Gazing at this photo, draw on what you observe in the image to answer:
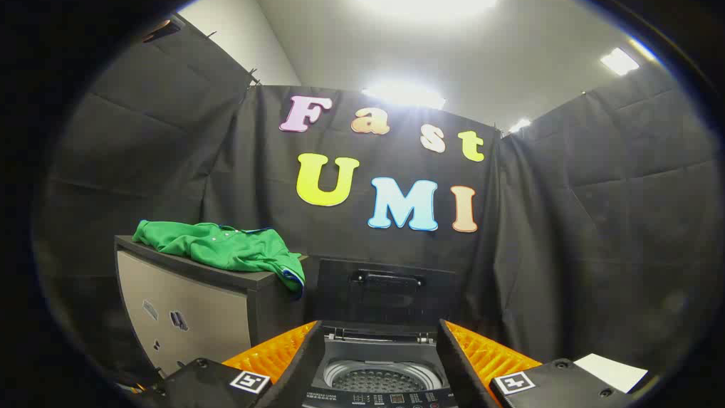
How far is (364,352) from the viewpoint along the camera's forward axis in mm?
490

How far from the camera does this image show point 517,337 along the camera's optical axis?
0.731m

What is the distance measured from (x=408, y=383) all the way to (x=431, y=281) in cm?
32.5

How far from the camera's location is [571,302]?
581mm

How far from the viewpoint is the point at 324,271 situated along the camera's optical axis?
54.3cm

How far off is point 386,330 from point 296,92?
154.9 cm

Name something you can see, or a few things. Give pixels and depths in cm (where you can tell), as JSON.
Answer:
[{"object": "washing machine", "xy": [378, 403], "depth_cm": 24.9}, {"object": "green shirt", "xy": [225, 246], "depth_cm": 36.3}, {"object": "grey cabinet", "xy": [192, 309]}]

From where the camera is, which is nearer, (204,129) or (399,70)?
(204,129)

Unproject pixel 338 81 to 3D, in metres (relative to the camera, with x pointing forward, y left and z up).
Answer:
(2.611, 0.348, 1.821)

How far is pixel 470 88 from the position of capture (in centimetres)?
229.2

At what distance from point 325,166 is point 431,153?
2.052 ft

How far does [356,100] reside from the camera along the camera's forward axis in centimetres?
140.2

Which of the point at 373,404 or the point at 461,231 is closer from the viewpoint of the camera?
the point at 373,404

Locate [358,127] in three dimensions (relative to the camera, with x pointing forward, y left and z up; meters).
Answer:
(1.342, 0.033, 0.534)

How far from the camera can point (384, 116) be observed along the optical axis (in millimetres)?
1390

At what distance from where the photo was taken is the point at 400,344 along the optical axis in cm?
49.3

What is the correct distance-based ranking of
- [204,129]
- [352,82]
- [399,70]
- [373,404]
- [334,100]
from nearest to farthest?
[373,404]
[204,129]
[334,100]
[399,70]
[352,82]

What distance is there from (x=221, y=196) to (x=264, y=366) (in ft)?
3.998
